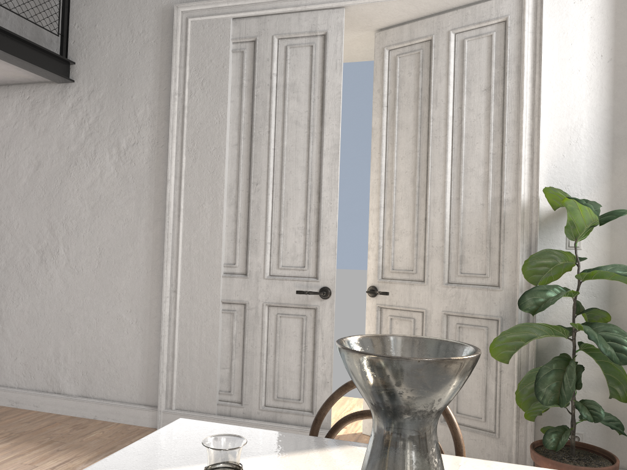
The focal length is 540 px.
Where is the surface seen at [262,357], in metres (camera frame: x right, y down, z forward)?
(-0.33, 0.77, 3.55)

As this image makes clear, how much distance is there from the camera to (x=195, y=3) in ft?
12.2

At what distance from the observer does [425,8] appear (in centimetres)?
347

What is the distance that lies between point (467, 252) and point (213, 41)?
221 centimetres

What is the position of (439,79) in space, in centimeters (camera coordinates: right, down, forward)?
(81, -102, 347)

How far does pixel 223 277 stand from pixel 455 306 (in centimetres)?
152

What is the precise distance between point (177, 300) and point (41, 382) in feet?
4.32

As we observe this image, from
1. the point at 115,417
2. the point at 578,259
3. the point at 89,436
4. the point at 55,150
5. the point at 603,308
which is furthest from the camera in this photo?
the point at 55,150

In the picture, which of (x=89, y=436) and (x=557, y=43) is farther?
(x=89, y=436)

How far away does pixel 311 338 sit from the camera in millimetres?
3485

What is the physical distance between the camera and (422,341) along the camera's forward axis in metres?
0.49

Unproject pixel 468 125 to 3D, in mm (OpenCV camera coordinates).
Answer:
(959, -708, 3356)

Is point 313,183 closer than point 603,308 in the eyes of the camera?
No

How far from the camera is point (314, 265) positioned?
3.50 metres

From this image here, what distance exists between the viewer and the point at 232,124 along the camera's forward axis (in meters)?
3.70

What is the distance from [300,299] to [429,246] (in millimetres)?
896

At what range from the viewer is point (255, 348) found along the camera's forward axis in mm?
3573

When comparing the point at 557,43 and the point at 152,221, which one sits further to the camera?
the point at 152,221

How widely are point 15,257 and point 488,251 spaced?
11.3 feet

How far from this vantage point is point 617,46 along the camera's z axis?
2987mm

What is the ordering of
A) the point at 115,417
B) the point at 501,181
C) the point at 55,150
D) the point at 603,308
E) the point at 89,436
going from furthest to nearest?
1. the point at 55,150
2. the point at 115,417
3. the point at 89,436
4. the point at 501,181
5. the point at 603,308

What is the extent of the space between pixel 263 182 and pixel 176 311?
107 cm

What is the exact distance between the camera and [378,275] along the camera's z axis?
12.2ft
